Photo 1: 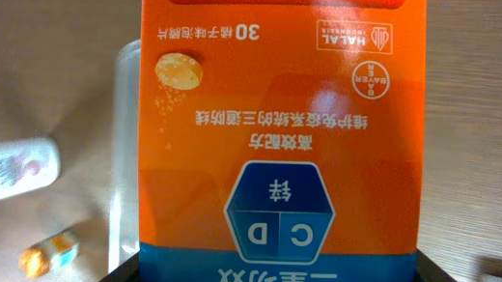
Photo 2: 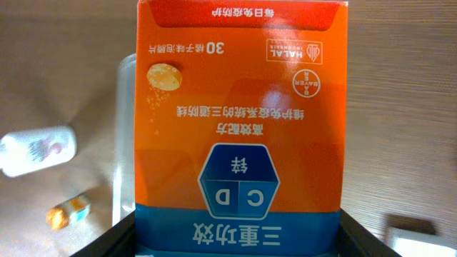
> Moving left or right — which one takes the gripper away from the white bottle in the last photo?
right
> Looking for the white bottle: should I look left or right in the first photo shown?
left
